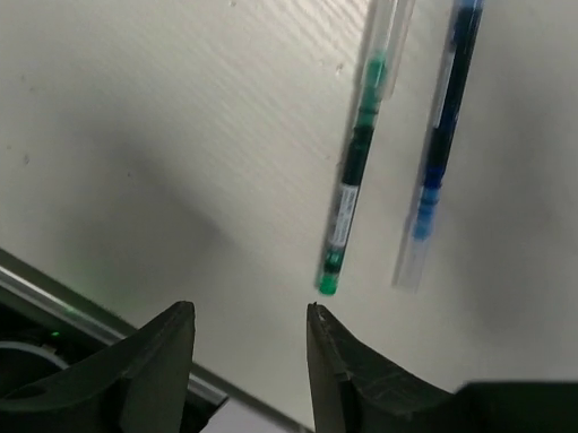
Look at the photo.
How far to go forward till I'm level with the blue pen at [462, 14]? In inches, please. Answer in JSON.

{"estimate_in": 4.3}

Is the gripper to the left of the blue pen at [462, 14] in the image? Answer in JSON.

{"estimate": true}

The green-ended marker at [391, 8] is on the left or the right of the end effector? Answer in JSON.

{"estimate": "right"}

